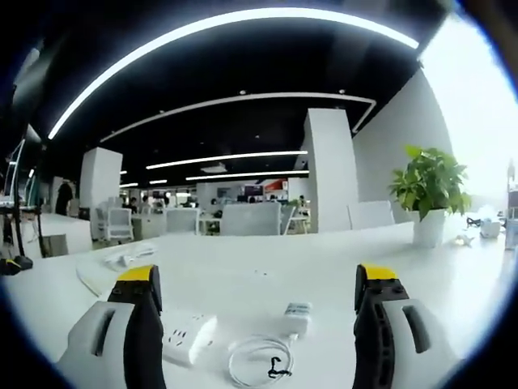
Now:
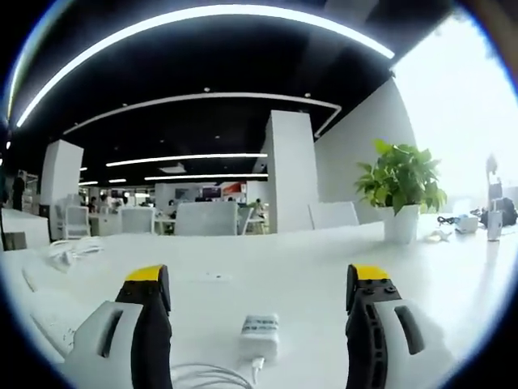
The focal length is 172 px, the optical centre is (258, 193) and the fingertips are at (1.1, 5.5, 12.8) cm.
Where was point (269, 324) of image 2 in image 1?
[304, 308]
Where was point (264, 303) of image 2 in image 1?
[302, 296]
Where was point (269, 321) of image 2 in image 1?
[304, 306]
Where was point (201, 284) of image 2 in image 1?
[247, 279]
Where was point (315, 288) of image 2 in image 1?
[344, 285]
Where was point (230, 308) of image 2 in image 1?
[274, 298]
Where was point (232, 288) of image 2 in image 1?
[275, 283]
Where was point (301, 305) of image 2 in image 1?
[331, 298]
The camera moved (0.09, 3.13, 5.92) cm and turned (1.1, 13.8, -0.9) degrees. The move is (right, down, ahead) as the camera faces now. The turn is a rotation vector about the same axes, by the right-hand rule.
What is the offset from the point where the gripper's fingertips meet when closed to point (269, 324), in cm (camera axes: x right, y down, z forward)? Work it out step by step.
Same point in image 1: (304, 308)
Lens distortion: too large to triangulate
Depth ≈ 13.7 cm
Right of the camera ≈ 1.2 cm
Down from the camera ≈ 13.2 cm
Offset = (right, down, depth) - fingertips = (1.2, 13.2, 13.7) - (1.1, 5.5, 12.8) = (0.1, 7.7, 0.9) cm
Is that point where the fingertips would close? no
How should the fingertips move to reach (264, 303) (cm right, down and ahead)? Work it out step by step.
Same point in image 1: (302, 296)
Lens distortion: too large to triangulate
Depth ≈ 22.9 cm
Right of the camera ≈ 0.9 cm
Down from the camera ≈ 17.1 cm
Offset = (right, down, depth) - fingertips = (0.9, 17.1, 22.9) - (1.1, 5.5, 12.8) = (-0.2, 11.6, 10.1) cm
Is that point where the fingertips would close? no
